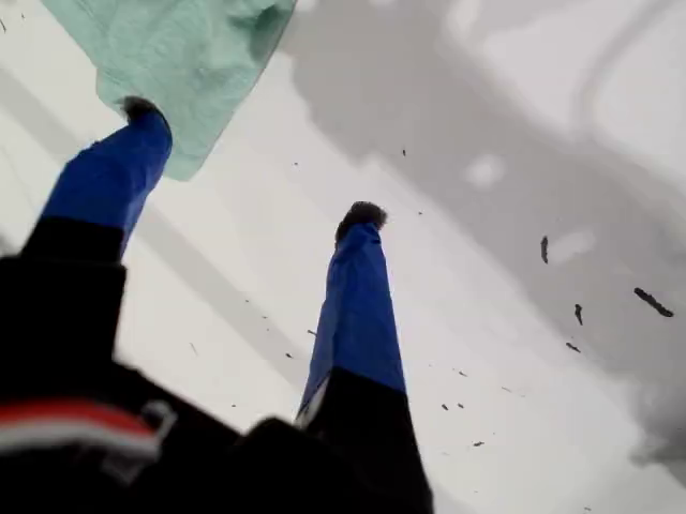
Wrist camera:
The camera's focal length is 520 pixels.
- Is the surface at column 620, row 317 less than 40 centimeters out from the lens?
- yes
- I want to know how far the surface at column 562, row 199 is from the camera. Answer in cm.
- The surface at column 562, row 199 sits about 17.0 centimeters away.
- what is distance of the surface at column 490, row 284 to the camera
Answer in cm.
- 20.0 centimeters from the camera.
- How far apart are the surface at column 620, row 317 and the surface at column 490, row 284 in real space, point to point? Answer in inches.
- Close to 1.7 inches.
